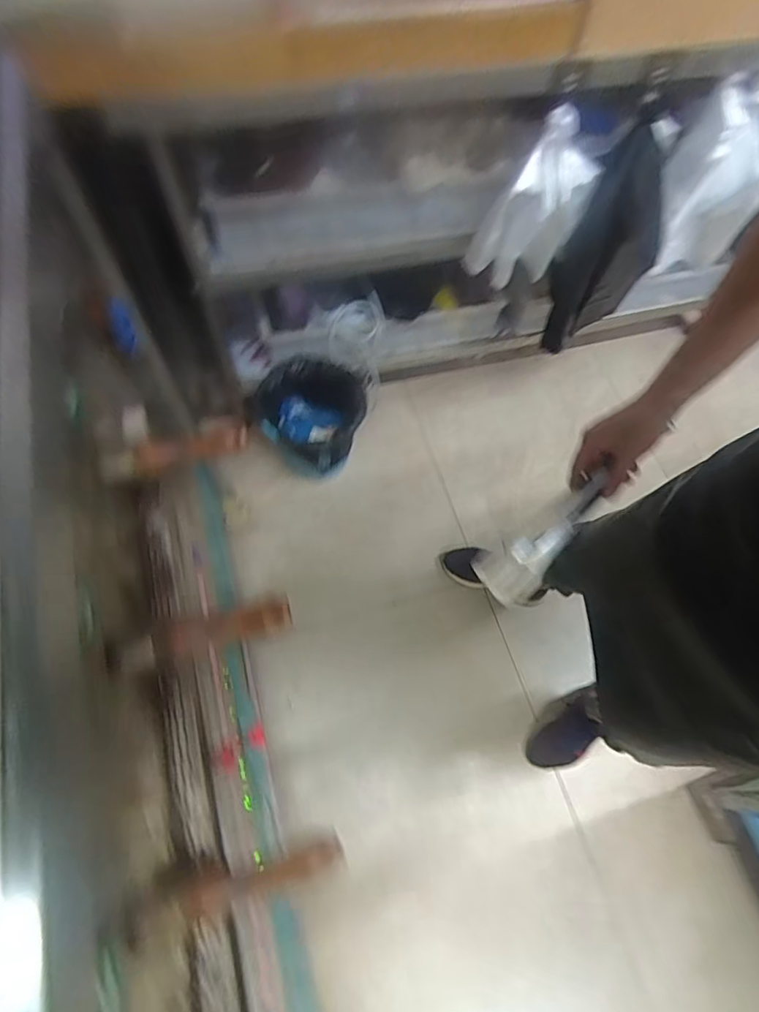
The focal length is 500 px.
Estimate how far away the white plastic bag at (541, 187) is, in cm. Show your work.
Endpoints: (575, 108), (472, 275)
True size ~ 34.6 cm
Size in the image = sqrt((575 - 472)**2 + (275 - 108)**2) = 196 px
Depth = focal length * true size / size in the image = 500 * 34.6 / 196 = 88.3 cm
